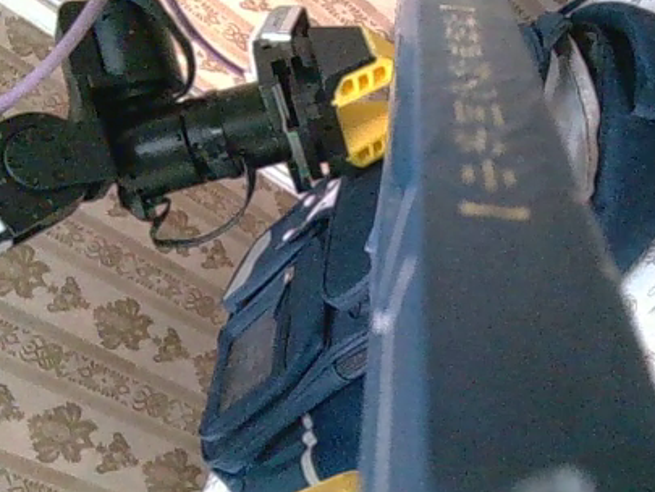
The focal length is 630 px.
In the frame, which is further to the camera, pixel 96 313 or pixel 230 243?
pixel 230 243

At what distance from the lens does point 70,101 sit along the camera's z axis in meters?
0.40

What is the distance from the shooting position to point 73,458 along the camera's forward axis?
28.96 inches

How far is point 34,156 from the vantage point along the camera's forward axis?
0.37 meters

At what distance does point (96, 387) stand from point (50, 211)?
45.4 cm

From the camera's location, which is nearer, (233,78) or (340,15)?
(340,15)

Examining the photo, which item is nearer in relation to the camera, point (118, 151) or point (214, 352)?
point (118, 151)

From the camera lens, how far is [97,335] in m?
0.79

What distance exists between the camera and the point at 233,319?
0.58 m

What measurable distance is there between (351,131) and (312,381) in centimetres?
16.9

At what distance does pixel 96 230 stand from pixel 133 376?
18.8 centimetres

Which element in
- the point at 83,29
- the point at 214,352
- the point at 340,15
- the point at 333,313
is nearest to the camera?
the point at 83,29

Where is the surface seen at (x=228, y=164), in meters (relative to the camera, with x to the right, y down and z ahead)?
(-0.062, -0.052, 0.414)

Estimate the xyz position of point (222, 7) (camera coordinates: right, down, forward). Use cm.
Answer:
(-12.6, -28.9, 78.9)

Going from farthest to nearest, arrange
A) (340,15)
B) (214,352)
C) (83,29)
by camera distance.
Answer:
(214,352) → (340,15) → (83,29)

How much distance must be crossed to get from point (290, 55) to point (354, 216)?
117mm

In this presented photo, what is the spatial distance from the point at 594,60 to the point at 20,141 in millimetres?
327

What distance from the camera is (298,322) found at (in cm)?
45.5

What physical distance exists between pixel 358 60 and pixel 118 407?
1.842 ft

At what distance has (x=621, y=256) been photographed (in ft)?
1.09

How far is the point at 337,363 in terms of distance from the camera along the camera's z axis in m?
0.41

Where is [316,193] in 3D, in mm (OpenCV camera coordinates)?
(-9, -50, 611)

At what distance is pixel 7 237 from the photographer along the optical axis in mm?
368
